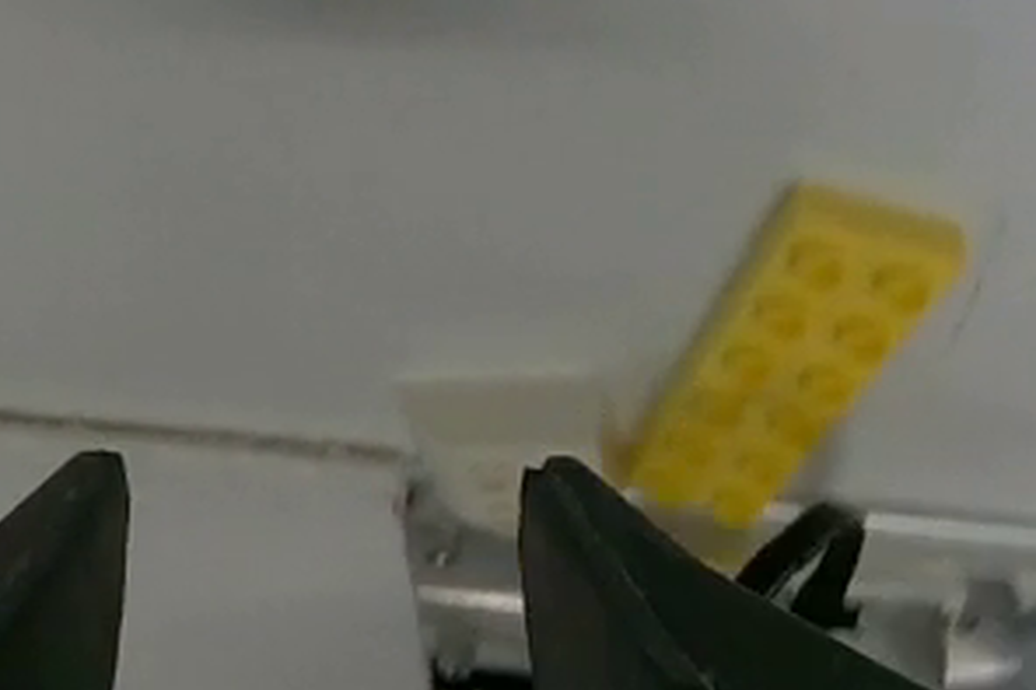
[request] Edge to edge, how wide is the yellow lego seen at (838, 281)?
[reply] 0.033 m
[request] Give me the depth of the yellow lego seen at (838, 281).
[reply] 0.250 m
